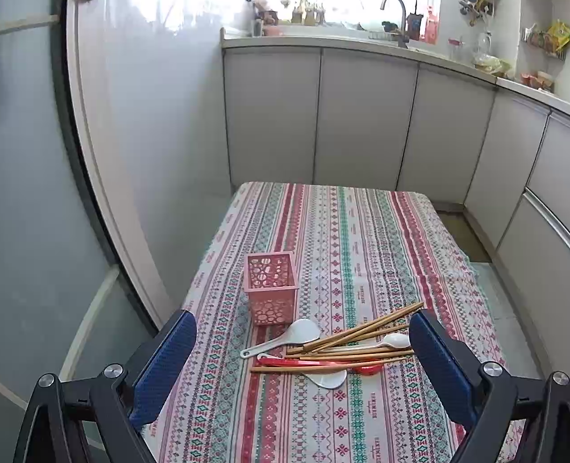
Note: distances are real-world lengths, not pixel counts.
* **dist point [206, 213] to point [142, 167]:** 47.3 centimeters
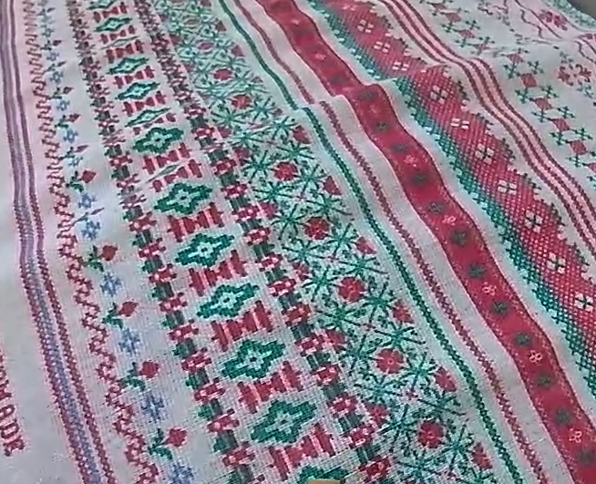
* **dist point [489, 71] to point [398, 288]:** 10.3 centimeters
